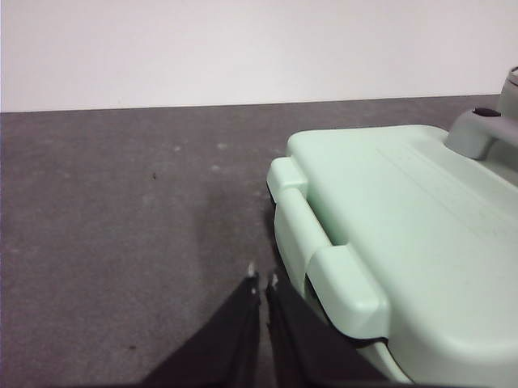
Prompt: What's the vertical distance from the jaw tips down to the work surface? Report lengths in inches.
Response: About 5 in.

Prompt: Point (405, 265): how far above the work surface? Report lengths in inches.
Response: About 3 in.

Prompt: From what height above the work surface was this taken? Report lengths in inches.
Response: About 8 in.

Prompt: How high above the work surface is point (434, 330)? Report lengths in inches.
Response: About 3 in.

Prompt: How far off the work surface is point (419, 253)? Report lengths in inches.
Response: About 3 in.

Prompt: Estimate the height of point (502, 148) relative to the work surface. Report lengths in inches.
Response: About 4 in.

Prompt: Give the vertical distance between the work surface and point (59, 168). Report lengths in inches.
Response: About 0 in.

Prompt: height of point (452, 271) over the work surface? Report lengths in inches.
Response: About 3 in.

